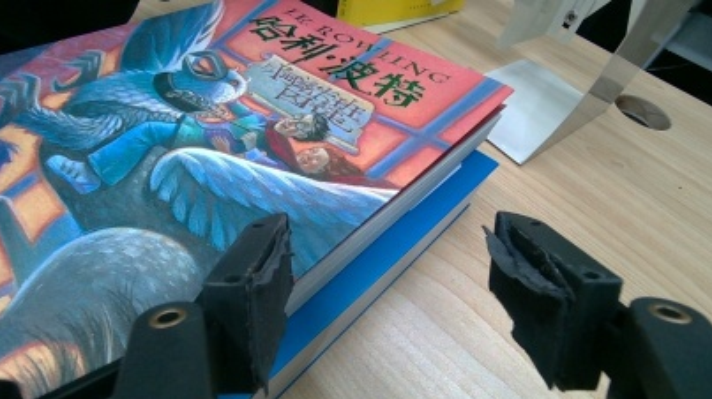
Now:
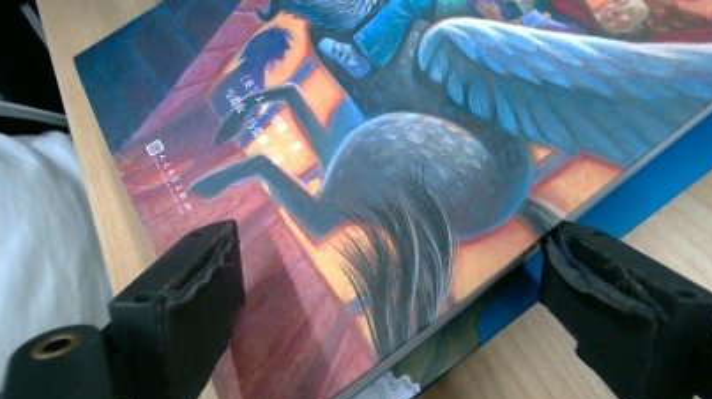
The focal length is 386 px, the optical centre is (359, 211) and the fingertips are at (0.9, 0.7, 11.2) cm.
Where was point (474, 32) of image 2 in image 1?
[205, 161]
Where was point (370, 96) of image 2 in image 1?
[93, 211]
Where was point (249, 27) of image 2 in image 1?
out of view
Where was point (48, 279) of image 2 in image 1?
out of view
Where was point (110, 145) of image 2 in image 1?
out of view
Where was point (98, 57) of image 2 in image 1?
out of view
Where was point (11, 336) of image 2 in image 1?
out of view
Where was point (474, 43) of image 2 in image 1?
[204, 169]
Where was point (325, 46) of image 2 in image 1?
[54, 163]
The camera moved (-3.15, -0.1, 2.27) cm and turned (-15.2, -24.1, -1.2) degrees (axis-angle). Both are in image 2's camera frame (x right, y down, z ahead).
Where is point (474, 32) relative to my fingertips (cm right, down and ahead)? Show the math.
In image 1: (205, 161)
Lens distortion: small
With the camera's turn undone = (205, 161) rotated by (15.2, 24.1, 1.2) degrees = (373, 55)
Parallax in x = 373 - 474 = -101 px
Pixels from centre = 373 - 359 = 14 px
Depth = (focal length * move right - pixels from centre * move ahead) / parallax = (386 * (-3.15) - 14 * 2.27) / (-101) = (-1215.9 - 31.78) / (-101) = -1247.68 / (-101) = 12.4 cm
Right of the camera = (x - centre x) * depth / focal length = (474 - 359) * 12.4 / 386 = 3.7 cm
Down from the camera = (y - centre y) * depth / focal length = (32 - 211) * 12.4 / 386 = -5.8 cm
Offset = (right, down, depth) - fingertips = (3.7, -5.8, 12.4) - (0.9, 0.7, 11.2) = (2.8, -6.5, 1.2) cm
Would closing now pinch that exact spot? no
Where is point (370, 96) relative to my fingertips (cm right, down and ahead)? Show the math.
In image 1: (93, 211)
Lens distortion: small
With the camera's turn undone = (93, 211) rotated by (15.2, 24.1, 1.2) degrees = (284, 110)
Parallax in x = 284 - 370 = -86 px
Pixels from centre = 284 - 359 = -75 px
Depth = (focal length * move right - pixels from centre * move ahead) / parallax = (386 * (-3.15) - (-75) * 2.27) / (-86) = (-1215.9 - (-170.25)) / (-86) = -1045.65 / (-86) = 12.2 cm
Right of the camera = (x - centre x) * depth / focal length = (370 - 359) * 12.2 / 386 = 0.3 cm
Down from the camera = (y - centre y) * depth / focal length = (96 - 211) * 12.2 / 386 = -3.6 cm
Offset = (right, down, depth) - fingertips = (0.3, -3.6, 12.2) - (0.9, 0.7, 11.2) = (-0.6, -4.3, 1.0) cm
Would closing now pinch that exact spot? no
